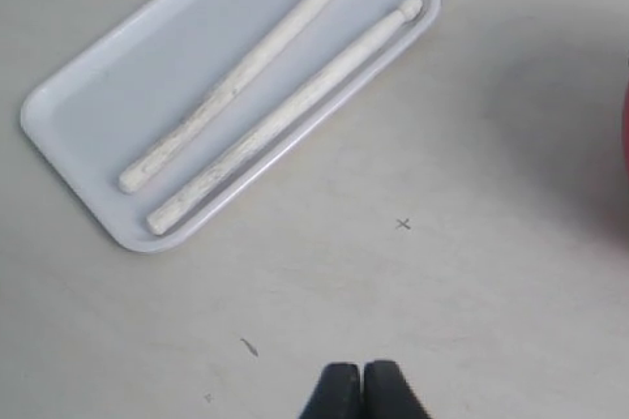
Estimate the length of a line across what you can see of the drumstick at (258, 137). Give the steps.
Real size ≈ 22.8 cm
Opposite edges: (151, 228), (421, 0)
Size in pixels = sqrt((421 - 151)^2 + (228 - 0)^2) = 353 px
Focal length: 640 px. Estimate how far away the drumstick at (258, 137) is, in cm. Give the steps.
Distance from the camera = focal length * real size / size in pixels = 640 * 22.8 / 353 = 41.3 cm
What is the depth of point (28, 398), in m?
0.356
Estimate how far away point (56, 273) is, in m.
0.395
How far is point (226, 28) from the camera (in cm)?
46.7
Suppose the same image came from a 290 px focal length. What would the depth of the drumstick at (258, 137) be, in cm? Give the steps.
Distance from the camera = focal length * real size / size in pixels = 290 * 22.8 / 353 = 18.7 cm
